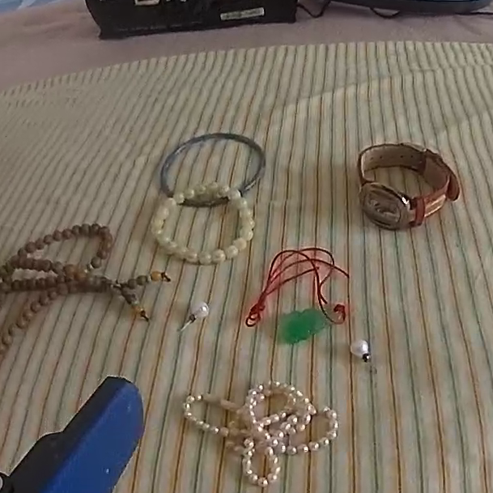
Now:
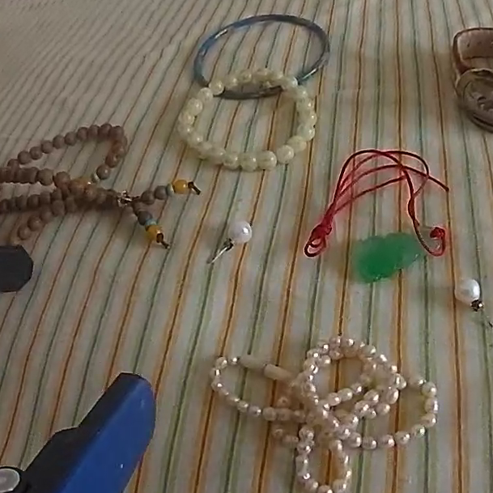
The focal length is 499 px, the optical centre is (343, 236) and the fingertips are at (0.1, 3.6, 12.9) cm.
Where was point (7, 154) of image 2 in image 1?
[13, 243]
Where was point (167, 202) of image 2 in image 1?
[146, 287]
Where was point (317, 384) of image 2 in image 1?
[255, 411]
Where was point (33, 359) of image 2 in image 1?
[50, 401]
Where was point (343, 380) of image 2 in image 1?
[273, 409]
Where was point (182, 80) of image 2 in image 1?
[152, 188]
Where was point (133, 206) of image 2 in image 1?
[121, 289]
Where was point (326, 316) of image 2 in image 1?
[261, 367]
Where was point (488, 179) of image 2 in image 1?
[380, 266]
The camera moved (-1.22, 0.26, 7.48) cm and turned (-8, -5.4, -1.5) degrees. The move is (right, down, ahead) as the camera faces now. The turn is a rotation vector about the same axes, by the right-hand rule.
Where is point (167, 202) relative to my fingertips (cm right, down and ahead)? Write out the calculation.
In image 1: (146, 287)
Lens distortion: too large to triangulate
Depth ≈ 19.0 cm
Right of the camera ≈ -7.0 cm
Down from the camera ≈ -1.4 cm
Offset = (right, down, depth) - fingertips = (-7.0, -1.4, 19.0) - (0.1, 3.6, 12.9) = (-7.1, -5.0, 6.1) cm
Between the fingers? no
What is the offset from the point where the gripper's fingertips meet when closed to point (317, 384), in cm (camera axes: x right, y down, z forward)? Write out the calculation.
In image 1: (255, 411)
Lens distortion: too large to triangulate
Depth ≈ 14.6 cm
Right of the camera ≈ -0.8 cm
Down from the camera ≈ 4.5 cm
Offset = (right, down, depth) - fingertips = (-0.8, 4.5, 14.6) - (0.1, 3.6, 12.9) = (-0.9, 0.9, 1.7) cm
Between the fingers? maybe
